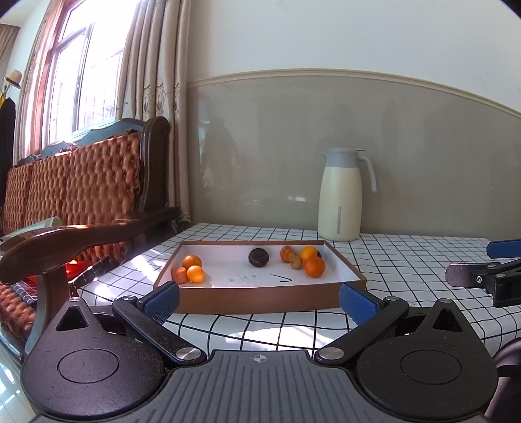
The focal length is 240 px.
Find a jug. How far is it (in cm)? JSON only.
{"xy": [341, 188], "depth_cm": 65.3}
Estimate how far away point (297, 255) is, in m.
0.548
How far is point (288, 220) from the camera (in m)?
0.847
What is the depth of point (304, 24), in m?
0.678
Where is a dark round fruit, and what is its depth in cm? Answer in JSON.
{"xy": [259, 257], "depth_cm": 50.9}
